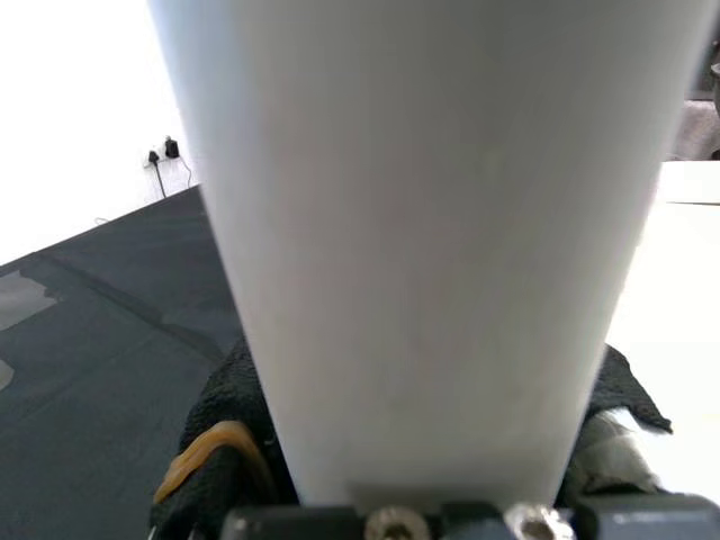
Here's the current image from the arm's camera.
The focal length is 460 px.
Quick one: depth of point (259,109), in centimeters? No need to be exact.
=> Depth: 4 cm.
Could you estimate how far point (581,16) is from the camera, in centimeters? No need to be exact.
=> It's roughly 4 cm from the lens.
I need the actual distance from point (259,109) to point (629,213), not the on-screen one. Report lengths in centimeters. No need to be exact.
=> That's roughly 4 cm.
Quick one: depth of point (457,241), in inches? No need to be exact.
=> Close to 2 in.
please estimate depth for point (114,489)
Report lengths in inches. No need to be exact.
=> It's about 7 in away.
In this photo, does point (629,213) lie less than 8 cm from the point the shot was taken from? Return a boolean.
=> True
